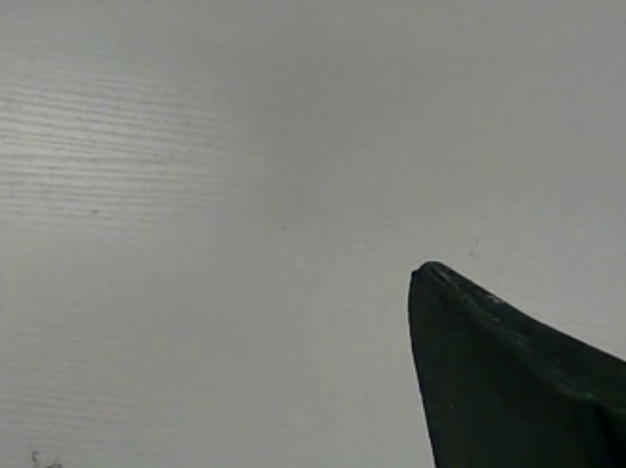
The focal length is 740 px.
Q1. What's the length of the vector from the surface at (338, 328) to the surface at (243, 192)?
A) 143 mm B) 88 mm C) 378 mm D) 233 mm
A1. B

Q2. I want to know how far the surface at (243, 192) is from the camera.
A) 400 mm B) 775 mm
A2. A

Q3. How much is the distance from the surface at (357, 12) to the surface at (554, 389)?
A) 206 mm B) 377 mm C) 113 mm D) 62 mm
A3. B

